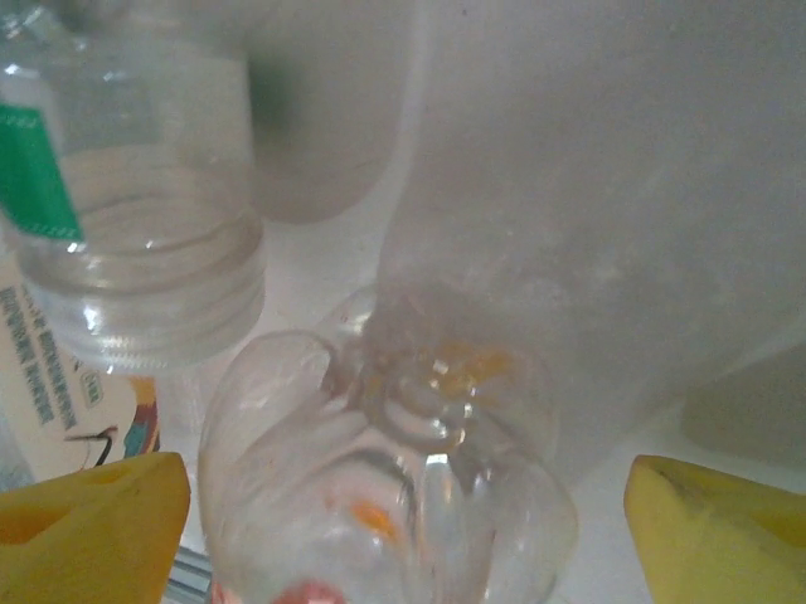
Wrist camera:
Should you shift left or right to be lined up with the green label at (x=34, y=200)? Left.
